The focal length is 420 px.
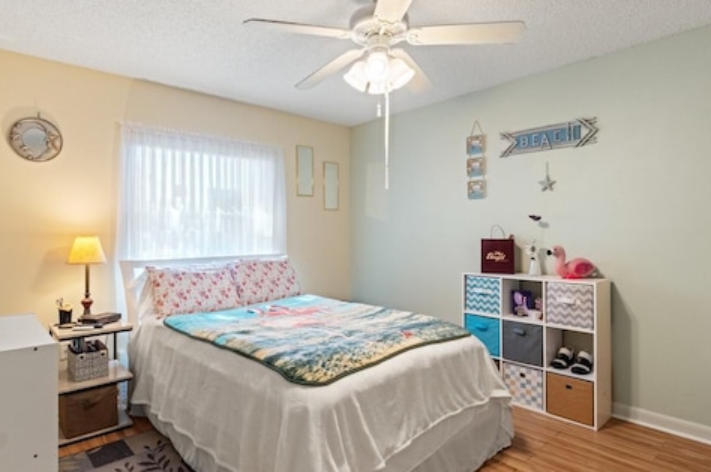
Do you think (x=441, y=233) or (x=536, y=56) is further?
(x=441, y=233)

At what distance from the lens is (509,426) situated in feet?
8.62

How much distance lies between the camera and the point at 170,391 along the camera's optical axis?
2416mm

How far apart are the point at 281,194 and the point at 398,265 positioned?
1433 millimetres

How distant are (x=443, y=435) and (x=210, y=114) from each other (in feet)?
10.4

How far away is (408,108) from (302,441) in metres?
3.47

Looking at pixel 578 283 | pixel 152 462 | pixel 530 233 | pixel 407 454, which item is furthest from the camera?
pixel 530 233

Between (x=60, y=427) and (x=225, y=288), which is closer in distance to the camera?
(x=60, y=427)

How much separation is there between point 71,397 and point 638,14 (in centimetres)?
411

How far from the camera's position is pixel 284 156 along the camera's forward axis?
430 centimetres

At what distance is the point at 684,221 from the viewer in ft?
9.26

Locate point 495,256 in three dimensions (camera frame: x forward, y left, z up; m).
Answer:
(3.49, -1.12, -0.17)

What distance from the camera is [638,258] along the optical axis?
3002 millimetres

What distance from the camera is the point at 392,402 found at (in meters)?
1.93

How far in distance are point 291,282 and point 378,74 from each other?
7.11 ft

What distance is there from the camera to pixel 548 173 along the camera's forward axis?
3.39 meters

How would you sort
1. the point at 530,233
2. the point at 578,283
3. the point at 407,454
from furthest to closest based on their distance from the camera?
1. the point at 530,233
2. the point at 578,283
3. the point at 407,454

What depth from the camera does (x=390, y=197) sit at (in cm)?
454

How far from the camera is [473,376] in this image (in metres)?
2.40

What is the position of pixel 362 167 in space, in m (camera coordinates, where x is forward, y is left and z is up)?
(4.86, -0.06, 0.80)

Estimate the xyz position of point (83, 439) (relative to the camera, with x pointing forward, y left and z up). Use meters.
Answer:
(2.54, 1.72, -1.29)

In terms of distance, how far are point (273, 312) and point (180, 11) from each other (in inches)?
79.7

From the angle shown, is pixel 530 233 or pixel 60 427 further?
pixel 530 233
